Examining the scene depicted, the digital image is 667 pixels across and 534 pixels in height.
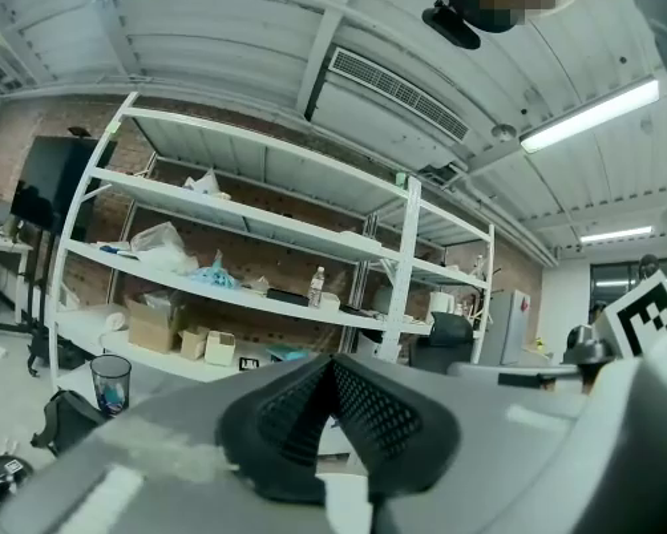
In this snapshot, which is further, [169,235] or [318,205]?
[318,205]

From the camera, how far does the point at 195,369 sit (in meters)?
0.792

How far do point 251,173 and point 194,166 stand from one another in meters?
0.485

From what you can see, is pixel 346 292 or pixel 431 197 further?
pixel 431 197

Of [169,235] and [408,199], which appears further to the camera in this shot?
[408,199]

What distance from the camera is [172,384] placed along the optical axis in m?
1.036

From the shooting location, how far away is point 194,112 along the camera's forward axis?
126.2 cm

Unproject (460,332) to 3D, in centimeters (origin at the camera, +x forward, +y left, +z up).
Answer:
(92.7, -65.1, -34.5)

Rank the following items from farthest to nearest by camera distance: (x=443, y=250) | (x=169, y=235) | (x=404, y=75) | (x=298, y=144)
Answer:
(x=443, y=250) > (x=298, y=144) > (x=404, y=75) > (x=169, y=235)

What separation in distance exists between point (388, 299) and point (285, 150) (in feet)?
4.009

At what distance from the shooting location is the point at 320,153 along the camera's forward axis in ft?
5.396

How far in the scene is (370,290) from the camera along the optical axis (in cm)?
171.7

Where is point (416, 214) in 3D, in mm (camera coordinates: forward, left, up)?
(1196, -528, 326)

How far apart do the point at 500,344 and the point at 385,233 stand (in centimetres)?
173.2

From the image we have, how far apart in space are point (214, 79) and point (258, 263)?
6.228 feet

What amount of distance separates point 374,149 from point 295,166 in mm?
933

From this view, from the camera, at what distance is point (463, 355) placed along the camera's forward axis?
0.973 m

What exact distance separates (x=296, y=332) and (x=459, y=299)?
179.3 centimetres

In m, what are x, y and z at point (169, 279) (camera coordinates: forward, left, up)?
(0.749, 0.739, -0.069)

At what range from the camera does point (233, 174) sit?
4.379ft

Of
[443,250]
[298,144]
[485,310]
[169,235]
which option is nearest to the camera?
[169,235]

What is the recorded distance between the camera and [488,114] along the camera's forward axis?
3.943 ft

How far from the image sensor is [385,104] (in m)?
1.227
